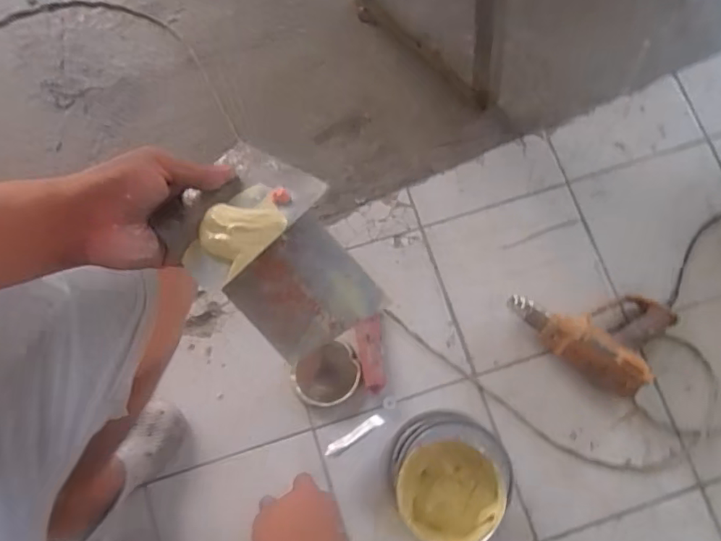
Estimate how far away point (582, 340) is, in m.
0.924
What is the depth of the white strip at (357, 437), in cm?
89.1
